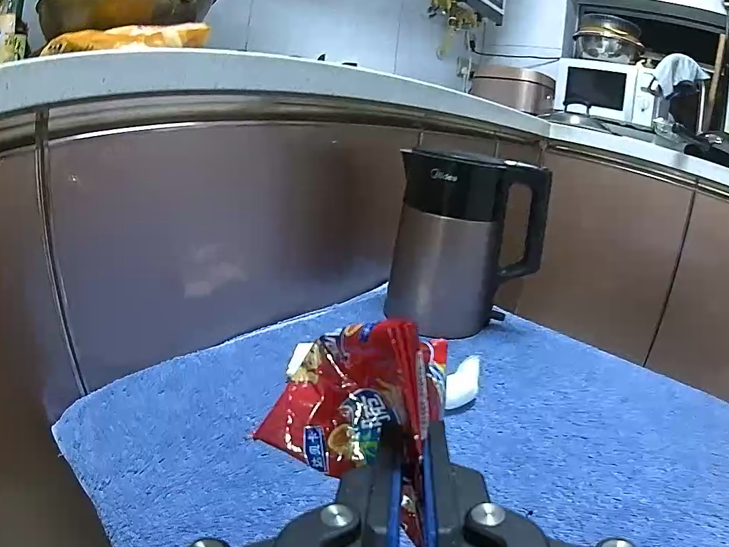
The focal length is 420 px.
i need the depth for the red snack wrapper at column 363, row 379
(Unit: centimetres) Looks like 12.1 centimeters.
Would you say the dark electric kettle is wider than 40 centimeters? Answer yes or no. no
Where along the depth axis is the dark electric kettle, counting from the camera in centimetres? Its depth is about 53.7 centimeters.
